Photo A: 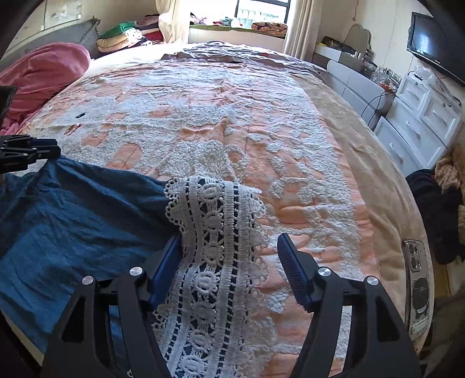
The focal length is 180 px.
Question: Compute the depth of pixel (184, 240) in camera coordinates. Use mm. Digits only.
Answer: 105

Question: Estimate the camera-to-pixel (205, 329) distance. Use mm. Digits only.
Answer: 81

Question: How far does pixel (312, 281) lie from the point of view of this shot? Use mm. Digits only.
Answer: 66

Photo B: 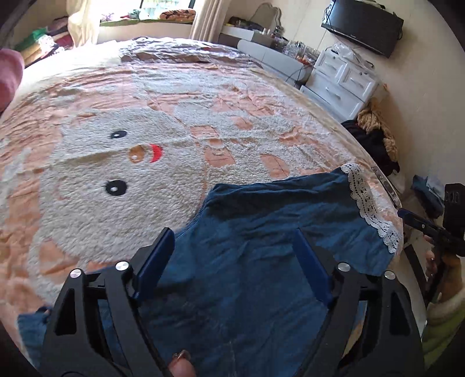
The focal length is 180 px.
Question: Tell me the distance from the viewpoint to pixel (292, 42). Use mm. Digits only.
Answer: 1485

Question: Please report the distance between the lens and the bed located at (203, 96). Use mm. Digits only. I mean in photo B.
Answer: 395

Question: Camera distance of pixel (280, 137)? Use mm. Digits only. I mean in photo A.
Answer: 240

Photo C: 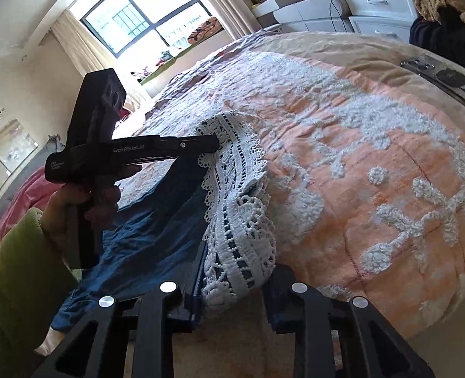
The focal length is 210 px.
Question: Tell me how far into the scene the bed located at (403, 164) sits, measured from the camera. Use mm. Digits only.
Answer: 108

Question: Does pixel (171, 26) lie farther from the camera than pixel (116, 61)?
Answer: Yes

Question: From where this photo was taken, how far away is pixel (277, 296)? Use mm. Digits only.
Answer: 73

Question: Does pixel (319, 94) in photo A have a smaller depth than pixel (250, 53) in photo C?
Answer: Yes

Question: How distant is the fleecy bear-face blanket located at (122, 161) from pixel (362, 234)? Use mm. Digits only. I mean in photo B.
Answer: 373

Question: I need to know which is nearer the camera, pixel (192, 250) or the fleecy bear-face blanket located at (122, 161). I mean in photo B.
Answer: pixel (192, 250)

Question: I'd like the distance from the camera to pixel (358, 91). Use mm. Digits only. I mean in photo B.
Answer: 906

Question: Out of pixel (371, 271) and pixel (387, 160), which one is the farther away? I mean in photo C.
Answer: pixel (387, 160)

